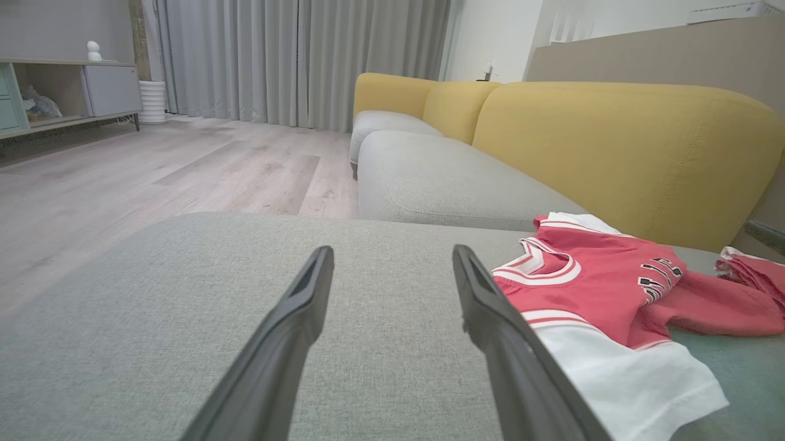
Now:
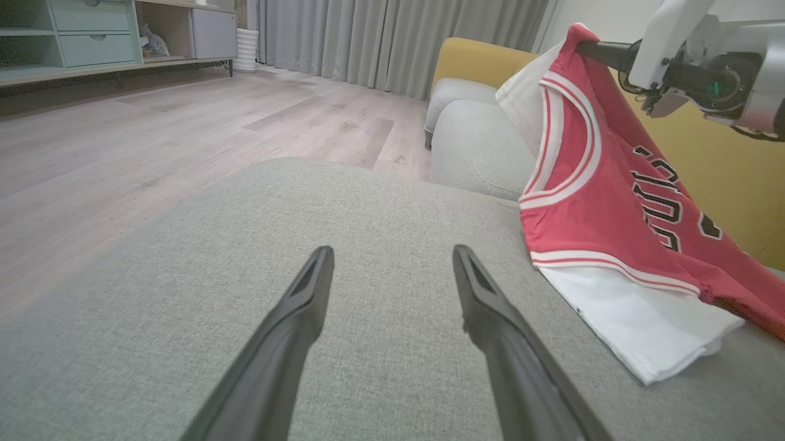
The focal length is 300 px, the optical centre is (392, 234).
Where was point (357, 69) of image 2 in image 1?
[277, 110]
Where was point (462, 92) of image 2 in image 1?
[379, 123]
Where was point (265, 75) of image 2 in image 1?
[177, 125]
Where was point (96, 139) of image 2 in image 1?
out of view
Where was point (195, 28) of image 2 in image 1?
[90, 85]
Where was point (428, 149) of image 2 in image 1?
[355, 180]
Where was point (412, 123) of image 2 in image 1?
[338, 156]
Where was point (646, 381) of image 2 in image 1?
hidden
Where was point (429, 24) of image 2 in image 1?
[341, 62]
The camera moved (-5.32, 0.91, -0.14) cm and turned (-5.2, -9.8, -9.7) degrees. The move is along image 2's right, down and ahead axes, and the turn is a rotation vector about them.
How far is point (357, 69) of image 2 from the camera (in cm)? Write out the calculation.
Same point in image 1: (277, 110)
Lens distortion: small
Without the rotation = (277, 110) rotated by (5.2, 9.8, 9.7) degrees = (353, 70)
Parallax in x = 353 - 357 = -4 px, too small to triangulate
Estimated depth ≈ 330.8 cm
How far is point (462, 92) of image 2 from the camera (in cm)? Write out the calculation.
Same point in image 1: (379, 123)
Lens distortion: small
Without the rotation = (379, 123) rotated by (5.2, 9.8, 9.7) degrees = (453, 93)
Parallax in x = 453 - 462 = -9 px, too small to triangulate
Estimated depth ≈ 178.4 cm
